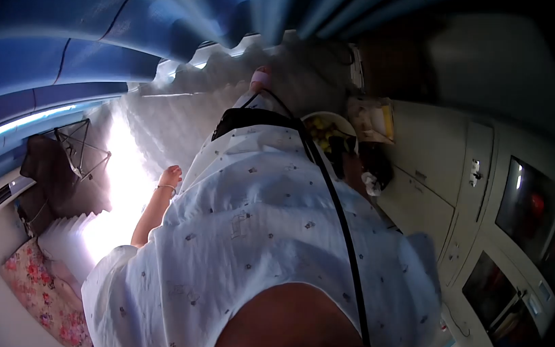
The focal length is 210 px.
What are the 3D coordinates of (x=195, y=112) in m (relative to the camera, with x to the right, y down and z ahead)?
(-0.534, -0.409, 1.262)

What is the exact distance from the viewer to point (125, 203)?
1386mm

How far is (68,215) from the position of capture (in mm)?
1345

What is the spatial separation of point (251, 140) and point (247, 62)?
1.101m

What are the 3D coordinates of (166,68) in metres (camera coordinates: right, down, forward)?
(-0.740, -0.734, 1.153)

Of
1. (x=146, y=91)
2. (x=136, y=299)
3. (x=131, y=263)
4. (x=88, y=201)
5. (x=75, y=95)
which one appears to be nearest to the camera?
(x=136, y=299)

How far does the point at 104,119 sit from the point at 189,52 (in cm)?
94.1

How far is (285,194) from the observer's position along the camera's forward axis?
0.249 metres

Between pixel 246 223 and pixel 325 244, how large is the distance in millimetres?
84

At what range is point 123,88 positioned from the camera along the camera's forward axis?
967 mm

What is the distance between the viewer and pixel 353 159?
24.91 inches

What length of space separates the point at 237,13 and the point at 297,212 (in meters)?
0.850

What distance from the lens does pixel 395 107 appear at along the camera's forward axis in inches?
44.70

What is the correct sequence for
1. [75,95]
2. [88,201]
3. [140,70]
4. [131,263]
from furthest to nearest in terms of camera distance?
[88,201], [140,70], [75,95], [131,263]

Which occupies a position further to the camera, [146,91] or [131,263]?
[146,91]

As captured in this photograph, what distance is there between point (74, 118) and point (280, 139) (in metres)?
1.640

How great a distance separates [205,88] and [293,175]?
1.182 m

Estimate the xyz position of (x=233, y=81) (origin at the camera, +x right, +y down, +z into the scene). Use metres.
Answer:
(-0.264, -0.583, 1.215)

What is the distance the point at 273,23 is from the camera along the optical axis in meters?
0.725

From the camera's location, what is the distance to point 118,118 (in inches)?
47.21

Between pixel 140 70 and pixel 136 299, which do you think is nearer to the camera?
pixel 136 299

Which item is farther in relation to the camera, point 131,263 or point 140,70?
point 140,70

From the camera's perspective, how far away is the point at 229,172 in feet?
0.819
